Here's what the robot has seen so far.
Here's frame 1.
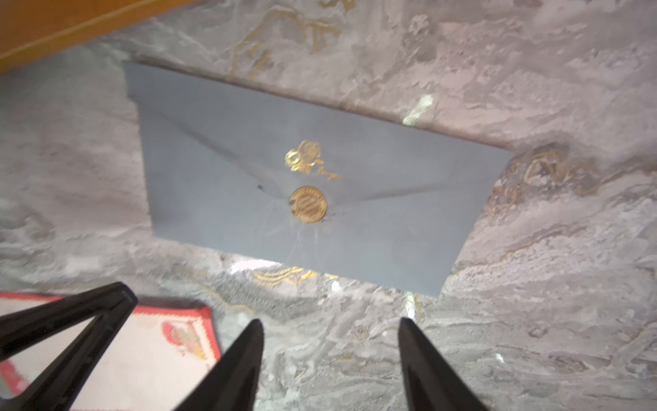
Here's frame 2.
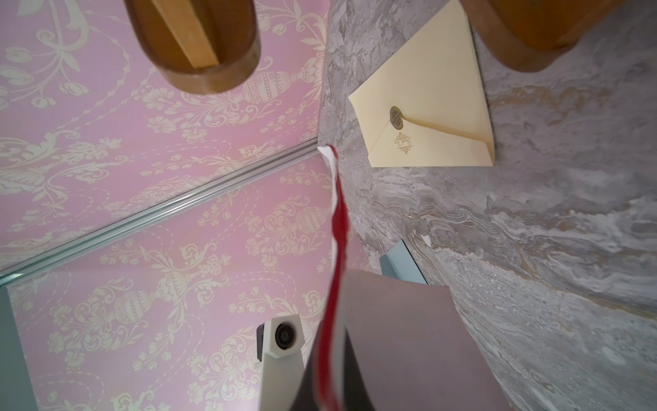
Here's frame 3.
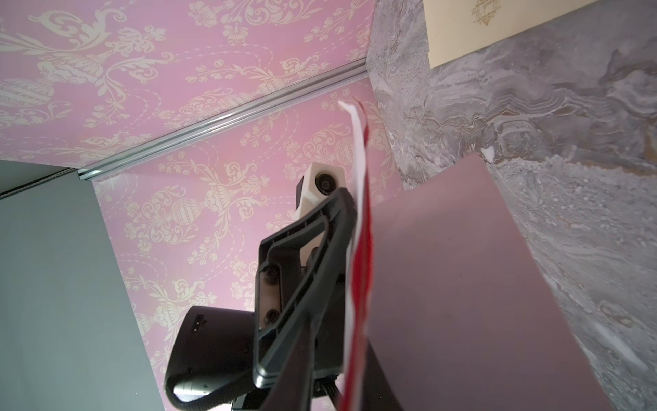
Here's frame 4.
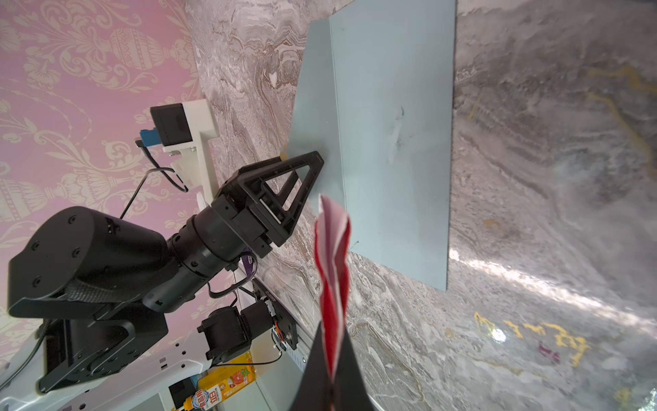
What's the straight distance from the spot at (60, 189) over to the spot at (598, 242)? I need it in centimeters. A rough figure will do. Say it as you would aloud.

eighty-three centimetres

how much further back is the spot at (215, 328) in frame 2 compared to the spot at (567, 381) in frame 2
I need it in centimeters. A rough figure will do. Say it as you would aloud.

forty-eight centimetres

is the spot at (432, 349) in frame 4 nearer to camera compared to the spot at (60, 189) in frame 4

yes

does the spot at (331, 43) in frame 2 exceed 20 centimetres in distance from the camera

yes

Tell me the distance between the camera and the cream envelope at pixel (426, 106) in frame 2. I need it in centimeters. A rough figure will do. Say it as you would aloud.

twenty-one centimetres

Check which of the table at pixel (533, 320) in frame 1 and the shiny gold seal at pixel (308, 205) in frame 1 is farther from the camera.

the table

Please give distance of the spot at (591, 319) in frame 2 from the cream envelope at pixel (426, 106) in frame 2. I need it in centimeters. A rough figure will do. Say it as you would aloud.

eighteen centimetres

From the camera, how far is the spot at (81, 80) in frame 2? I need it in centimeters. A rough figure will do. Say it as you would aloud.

twenty-eight centimetres

